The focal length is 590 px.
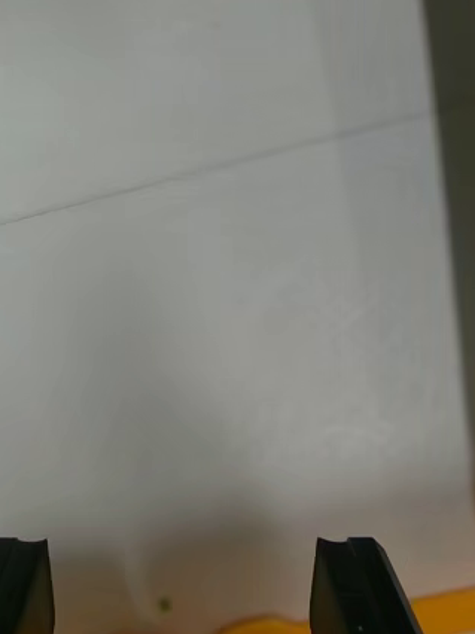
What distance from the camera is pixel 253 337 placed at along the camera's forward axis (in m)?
0.228

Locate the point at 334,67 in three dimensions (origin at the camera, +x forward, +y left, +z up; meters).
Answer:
(0.192, -0.032, 0.083)

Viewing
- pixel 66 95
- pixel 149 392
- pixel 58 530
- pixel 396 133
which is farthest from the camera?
pixel 58 530

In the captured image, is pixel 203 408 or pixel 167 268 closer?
pixel 167 268

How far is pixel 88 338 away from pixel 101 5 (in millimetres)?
116

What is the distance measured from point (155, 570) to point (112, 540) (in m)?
0.026

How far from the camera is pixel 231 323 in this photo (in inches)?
8.82

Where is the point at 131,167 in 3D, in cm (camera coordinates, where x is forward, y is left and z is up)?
(19.5, 3.6, 5.1)

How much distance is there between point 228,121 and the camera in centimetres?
19.5

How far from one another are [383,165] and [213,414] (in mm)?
114

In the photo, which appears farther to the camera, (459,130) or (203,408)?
(203,408)

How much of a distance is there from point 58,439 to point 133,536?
0.189 ft

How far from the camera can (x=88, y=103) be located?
18.5cm

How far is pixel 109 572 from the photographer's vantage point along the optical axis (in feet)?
0.875

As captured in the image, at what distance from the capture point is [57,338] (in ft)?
0.717

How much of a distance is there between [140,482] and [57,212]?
0.389 feet

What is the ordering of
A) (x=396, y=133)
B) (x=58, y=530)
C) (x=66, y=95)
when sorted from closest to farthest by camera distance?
(x=66, y=95) < (x=396, y=133) < (x=58, y=530)

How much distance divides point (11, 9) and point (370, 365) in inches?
7.14

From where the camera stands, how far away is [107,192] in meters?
0.198

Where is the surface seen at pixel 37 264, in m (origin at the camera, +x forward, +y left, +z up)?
(0.206, 0.072, 0.019)

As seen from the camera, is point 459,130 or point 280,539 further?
point 280,539

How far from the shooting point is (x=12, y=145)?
18.8 cm

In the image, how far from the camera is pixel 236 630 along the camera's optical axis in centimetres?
28.8
